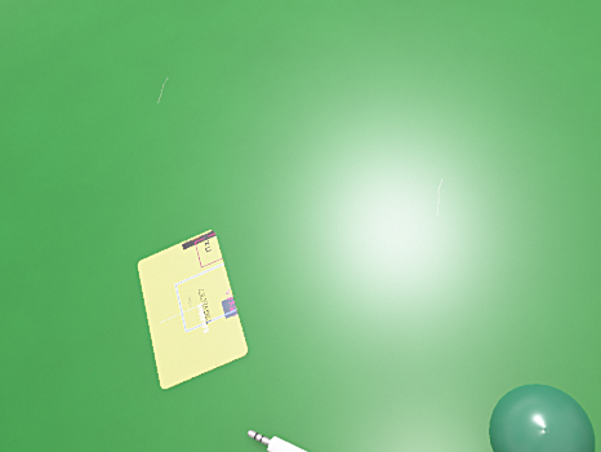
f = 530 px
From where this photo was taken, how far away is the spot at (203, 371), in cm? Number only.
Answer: 30.1
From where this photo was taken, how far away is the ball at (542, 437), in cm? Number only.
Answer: 20.3
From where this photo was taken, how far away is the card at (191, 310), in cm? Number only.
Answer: 32.0
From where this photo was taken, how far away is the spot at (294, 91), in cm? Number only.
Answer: 37.5
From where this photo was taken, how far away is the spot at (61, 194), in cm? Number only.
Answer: 39.2
